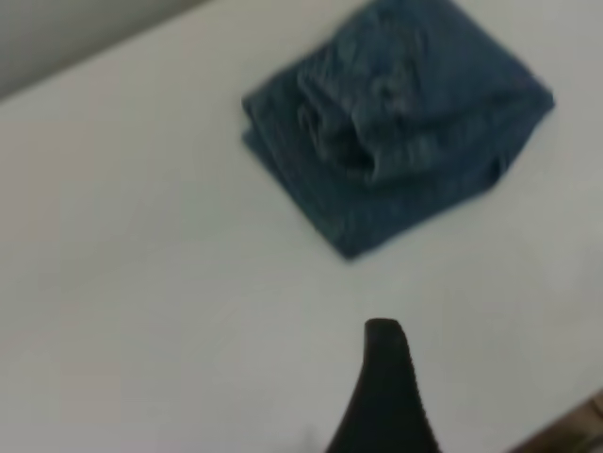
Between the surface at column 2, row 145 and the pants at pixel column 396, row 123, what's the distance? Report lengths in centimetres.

41.4 centimetres

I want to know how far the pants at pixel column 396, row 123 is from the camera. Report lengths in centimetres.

57.0 centimetres

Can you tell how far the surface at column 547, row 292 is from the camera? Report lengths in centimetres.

55.2 centimetres

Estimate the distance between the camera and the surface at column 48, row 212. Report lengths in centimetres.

59.1 centimetres

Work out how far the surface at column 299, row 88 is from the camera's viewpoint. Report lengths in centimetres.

60.2 centimetres

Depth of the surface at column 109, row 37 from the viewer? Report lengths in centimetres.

70.7 centimetres

